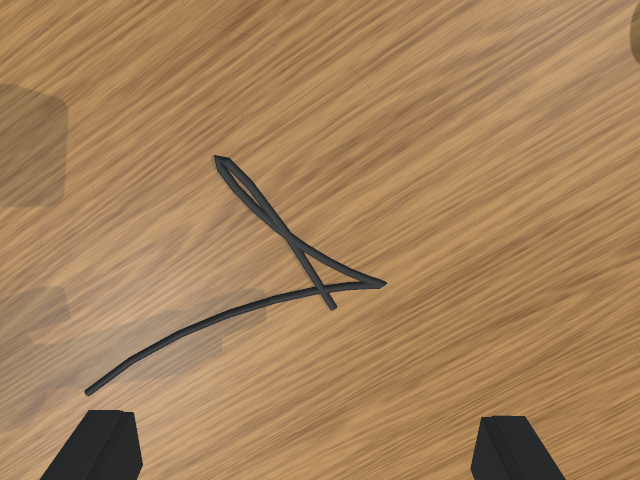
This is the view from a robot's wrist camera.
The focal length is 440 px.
**Question:** Is the closest approach of the TCP's axis to the point at (359, 460) within 5 centimetres?
A) No B) Yes
**Answer:** A)

**Question:** Find the offset of the point at (431, 3) from the fingertip point, expressed in the gripper frame.
A) 4.6 centimetres left, 10.2 centimetres up, 11.2 centimetres forward B) 4.6 centimetres left, 10.2 centimetres down, 11.2 centimetres forward C) 4.6 centimetres right, 10.2 centimetres down, 11.2 centimetres forward D) 4.6 centimetres right, 10.2 centimetres up, 11.2 centimetres forward
**Answer:** D)

**Question:** How much lateral travel brings the tool tip in line with the point at (589, 226)?
A) 12.7 centimetres left B) 12.7 centimetres right
**Answer:** B)

**Question:** What's the remaining forward stroke to the point at (589, 226)?
A) 6.2 centimetres B) 11.1 centimetres C) 2.0 centimetres D) 3.5 centimetres
**Answer:** B)

**Question:** If I want the jaws centered on the point at (589, 226) vertically in the wrist view, how far up or down do I go?
**Answer:** 1.1 centimetres up

